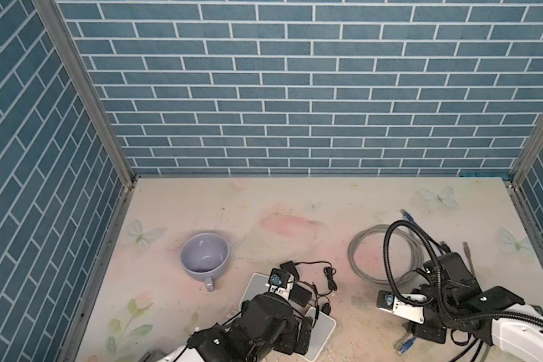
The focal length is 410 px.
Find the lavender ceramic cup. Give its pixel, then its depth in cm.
(203, 255), 102.8 cm
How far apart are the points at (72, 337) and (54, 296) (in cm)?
12.6
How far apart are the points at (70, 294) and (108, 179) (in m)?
0.359
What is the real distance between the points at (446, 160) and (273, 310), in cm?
84.0
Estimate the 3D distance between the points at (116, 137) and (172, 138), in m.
0.154
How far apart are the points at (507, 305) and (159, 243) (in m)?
0.846
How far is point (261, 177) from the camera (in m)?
1.271
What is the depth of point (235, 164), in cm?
125.1
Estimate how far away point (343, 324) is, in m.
0.939
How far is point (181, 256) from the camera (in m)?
0.975
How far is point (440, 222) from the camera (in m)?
1.146
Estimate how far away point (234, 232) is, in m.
1.114
